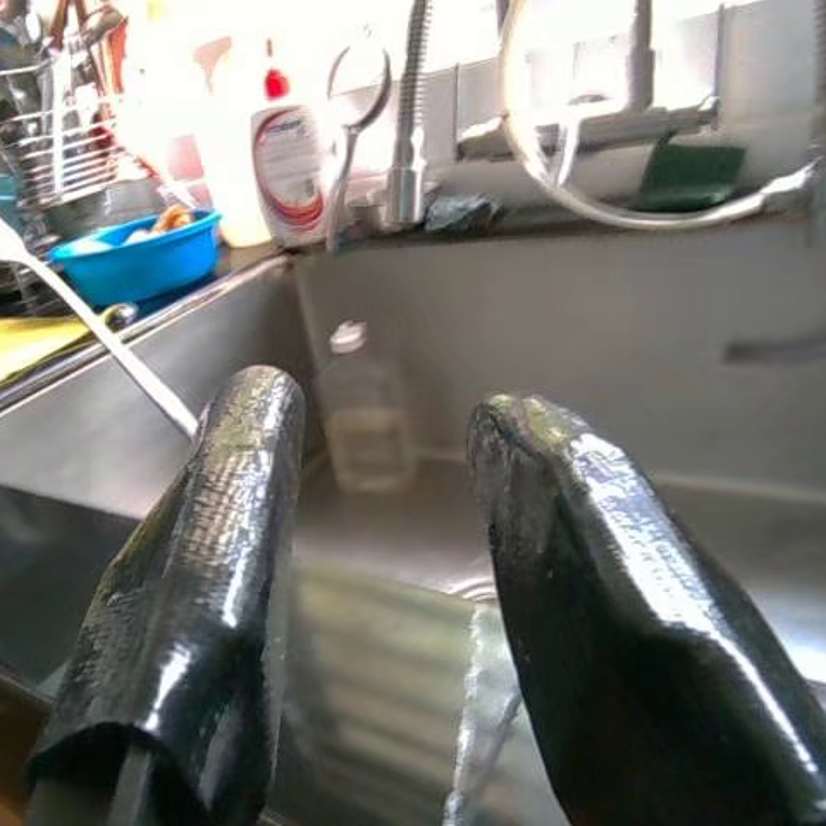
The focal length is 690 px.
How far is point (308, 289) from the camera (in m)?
0.68
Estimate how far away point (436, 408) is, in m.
0.67
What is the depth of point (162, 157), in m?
0.76
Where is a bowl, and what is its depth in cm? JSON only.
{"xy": [110, 271], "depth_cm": 58.5}
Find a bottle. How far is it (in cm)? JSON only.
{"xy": [370, 446], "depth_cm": 64.0}
